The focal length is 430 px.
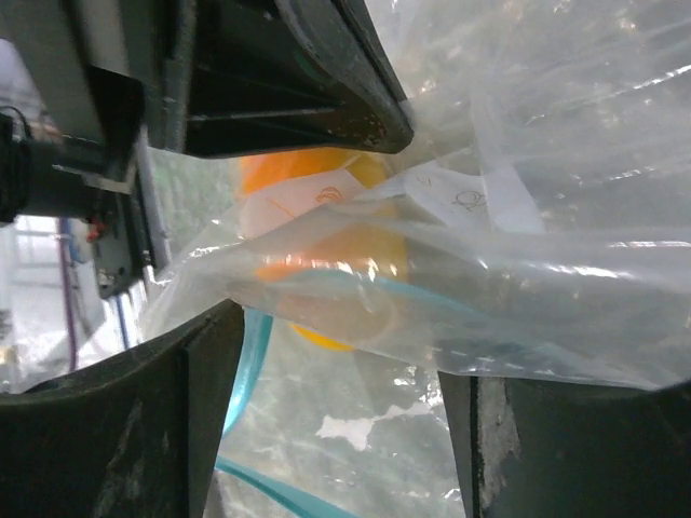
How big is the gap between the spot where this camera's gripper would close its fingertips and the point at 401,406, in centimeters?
7.4

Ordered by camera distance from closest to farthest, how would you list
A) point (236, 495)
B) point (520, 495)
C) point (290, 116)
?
point (520, 495) → point (290, 116) → point (236, 495)

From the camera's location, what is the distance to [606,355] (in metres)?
0.145

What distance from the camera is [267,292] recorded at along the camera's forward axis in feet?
0.478

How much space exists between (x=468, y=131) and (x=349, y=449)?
0.534ft

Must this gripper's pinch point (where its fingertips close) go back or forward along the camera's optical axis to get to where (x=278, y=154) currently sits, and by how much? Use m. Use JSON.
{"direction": "forward", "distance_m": 0.021}

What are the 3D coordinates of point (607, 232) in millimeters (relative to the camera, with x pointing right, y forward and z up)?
(88, 145, 8)

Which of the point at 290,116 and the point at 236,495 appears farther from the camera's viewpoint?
the point at 236,495

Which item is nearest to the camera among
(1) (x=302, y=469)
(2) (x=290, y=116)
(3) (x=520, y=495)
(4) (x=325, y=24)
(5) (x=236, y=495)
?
(3) (x=520, y=495)

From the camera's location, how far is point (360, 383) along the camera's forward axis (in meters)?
0.210

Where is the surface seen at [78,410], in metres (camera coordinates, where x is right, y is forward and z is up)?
(-0.037, 0.056, -0.021)

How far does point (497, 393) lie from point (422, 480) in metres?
0.134

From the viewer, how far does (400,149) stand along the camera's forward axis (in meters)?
0.156

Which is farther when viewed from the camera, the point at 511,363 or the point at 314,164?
the point at 314,164

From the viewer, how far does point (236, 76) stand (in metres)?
0.116

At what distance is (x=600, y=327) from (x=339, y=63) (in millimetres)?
123

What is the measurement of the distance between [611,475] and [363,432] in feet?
0.567

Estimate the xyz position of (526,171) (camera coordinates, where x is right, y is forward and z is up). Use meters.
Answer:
(0.066, 0.163, 0.033)

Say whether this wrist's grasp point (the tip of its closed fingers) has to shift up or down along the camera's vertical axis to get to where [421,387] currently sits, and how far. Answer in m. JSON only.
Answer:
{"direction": "down", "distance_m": 0.042}

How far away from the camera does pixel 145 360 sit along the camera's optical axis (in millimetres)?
89

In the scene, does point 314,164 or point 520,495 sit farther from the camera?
point 314,164

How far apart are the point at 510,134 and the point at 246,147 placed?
0.332ft

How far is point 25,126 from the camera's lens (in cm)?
33.6

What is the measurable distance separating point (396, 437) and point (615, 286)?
115 mm

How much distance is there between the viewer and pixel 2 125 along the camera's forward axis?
0.312 metres

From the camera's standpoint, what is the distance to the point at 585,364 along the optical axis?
149 mm

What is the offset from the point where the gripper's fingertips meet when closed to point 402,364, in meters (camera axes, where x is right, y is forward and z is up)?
(0.025, 0.046, -0.033)
